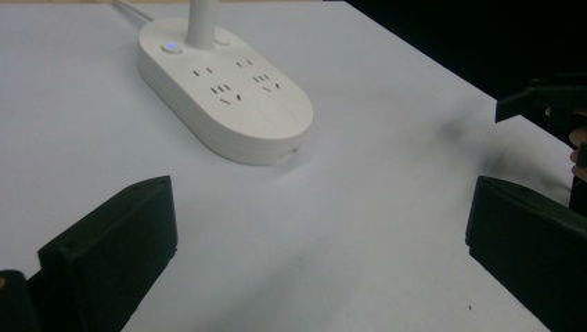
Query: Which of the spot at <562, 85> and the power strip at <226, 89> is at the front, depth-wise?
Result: The power strip at <226, 89>
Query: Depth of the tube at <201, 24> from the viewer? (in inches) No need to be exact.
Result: Roughly 10 inches
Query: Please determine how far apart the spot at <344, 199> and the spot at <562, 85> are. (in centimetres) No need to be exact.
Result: Roughly 26 centimetres
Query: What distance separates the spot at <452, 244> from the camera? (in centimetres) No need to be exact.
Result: Roughly 25 centimetres
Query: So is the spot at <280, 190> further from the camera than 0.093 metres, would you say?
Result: Yes
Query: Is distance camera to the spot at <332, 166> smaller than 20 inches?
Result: Yes
